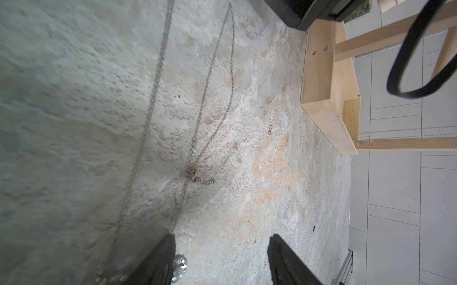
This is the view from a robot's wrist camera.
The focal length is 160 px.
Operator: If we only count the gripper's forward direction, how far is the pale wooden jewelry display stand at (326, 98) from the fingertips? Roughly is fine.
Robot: Close to 0.16 m.
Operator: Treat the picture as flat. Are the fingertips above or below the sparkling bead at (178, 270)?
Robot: The fingertips appear above the sparkling bead at (178, 270) in the picture.
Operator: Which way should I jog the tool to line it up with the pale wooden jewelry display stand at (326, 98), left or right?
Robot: Should be right.
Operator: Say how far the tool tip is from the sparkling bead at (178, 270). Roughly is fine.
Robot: About 0.04 m straight-line.
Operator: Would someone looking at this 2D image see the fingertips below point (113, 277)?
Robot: No.
